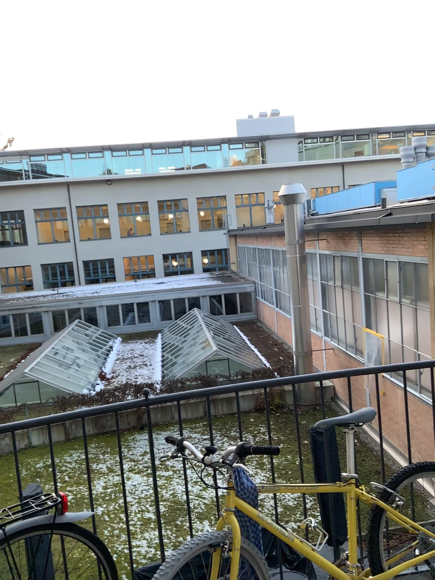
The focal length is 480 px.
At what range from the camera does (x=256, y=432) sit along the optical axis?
226 centimetres

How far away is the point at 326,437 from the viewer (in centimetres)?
201

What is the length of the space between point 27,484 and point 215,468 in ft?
2.40

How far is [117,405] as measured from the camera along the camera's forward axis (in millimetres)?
1909

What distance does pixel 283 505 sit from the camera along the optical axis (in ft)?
6.88

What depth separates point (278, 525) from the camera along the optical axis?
6.62ft

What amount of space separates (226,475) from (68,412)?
656 mm

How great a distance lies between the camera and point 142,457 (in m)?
1.96

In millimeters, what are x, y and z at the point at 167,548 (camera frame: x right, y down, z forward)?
(-194, 1053, 1923)

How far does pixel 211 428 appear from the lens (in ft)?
7.12

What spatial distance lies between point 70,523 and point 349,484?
1.11 meters

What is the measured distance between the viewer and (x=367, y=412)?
206cm

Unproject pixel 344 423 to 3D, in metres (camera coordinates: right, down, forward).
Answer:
(0.53, 0.59, 2.02)

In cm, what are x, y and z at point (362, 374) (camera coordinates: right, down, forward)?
(65, 40, 214)

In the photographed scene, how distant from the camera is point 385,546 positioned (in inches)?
76.1
